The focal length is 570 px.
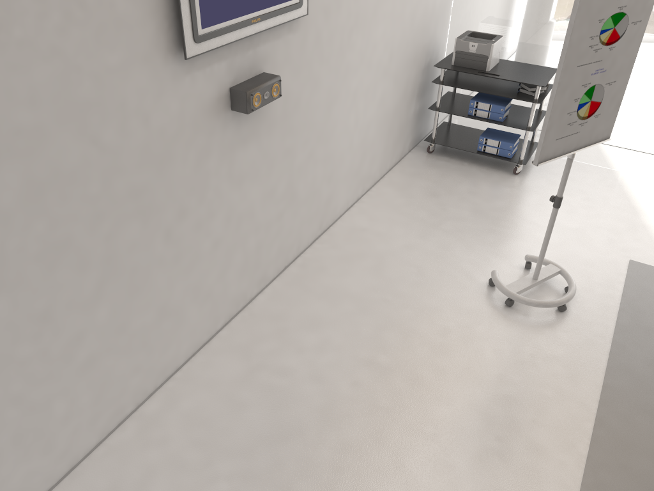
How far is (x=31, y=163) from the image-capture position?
6.55 feet

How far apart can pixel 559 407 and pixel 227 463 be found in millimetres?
1753

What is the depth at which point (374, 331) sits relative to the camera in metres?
3.48

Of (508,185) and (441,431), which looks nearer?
(441,431)

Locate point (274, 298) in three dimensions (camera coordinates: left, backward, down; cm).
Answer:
(34, -371, 35)

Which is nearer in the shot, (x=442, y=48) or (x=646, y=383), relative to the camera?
(x=646, y=383)

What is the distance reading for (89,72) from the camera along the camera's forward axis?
2.09 metres

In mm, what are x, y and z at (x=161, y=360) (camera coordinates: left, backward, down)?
(883, -3028, 613)

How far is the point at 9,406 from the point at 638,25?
11.4 feet

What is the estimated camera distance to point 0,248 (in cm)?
199

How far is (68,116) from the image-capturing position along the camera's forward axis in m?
2.07

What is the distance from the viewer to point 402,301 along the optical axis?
12.2ft

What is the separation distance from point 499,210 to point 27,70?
12.2 feet

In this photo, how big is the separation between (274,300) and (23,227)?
1861 millimetres

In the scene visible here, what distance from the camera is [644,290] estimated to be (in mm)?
3860

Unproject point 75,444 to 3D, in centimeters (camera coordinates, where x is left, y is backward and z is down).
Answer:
(117, -263, 92)

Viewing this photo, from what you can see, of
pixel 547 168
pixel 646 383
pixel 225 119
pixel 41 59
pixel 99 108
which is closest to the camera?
pixel 41 59

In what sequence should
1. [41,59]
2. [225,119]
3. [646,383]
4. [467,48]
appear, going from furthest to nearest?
[467,48], [646,383], [225,119], [41,59]

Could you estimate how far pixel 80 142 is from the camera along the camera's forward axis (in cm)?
215

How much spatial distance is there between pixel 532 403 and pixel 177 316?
6.44 feet

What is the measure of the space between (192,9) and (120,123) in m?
0.57

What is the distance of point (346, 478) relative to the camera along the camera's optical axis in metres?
2.65

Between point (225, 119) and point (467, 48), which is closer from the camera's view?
point (225, 119)
